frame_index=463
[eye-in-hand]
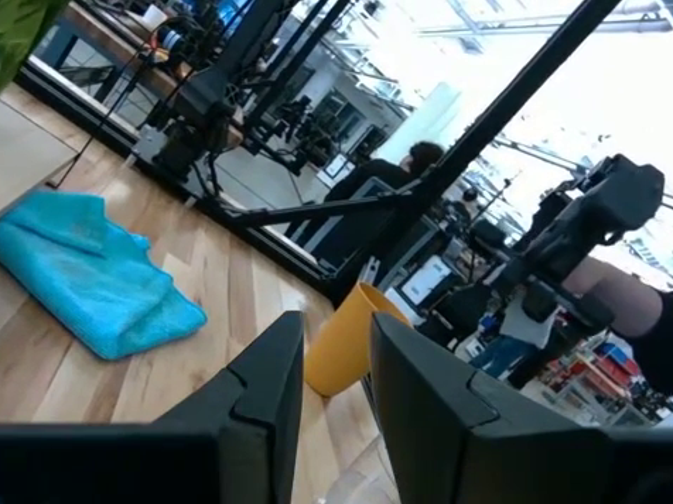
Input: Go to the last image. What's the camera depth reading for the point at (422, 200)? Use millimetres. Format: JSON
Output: {"value_mm": 800}
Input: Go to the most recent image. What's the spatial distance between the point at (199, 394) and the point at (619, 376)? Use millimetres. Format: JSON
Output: {"value_mm": 4201}
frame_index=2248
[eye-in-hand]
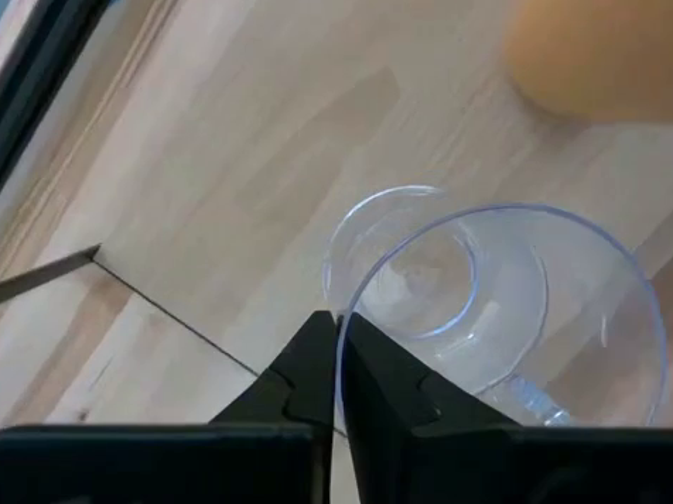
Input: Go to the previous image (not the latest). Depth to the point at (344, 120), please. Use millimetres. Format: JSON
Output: {"value_mm": 4357}
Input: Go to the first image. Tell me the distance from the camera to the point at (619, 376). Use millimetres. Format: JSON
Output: {"value_mm": 3566}
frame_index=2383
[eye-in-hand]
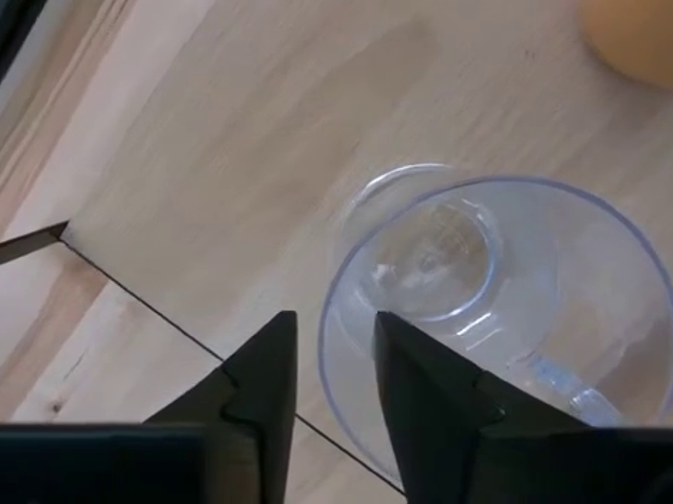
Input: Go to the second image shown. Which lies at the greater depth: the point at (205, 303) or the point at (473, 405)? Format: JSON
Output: {"value": "point at (205, 303)"}
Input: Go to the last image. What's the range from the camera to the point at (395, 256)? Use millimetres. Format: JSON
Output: {"value_mm": 200}
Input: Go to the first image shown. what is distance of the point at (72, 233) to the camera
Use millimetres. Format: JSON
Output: {"value_mm": 389}
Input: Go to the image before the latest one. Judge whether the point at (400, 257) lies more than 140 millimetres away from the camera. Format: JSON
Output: {"value": true}
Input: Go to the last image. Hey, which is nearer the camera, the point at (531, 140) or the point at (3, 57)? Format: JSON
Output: {"value": "point at (531, 140)"}
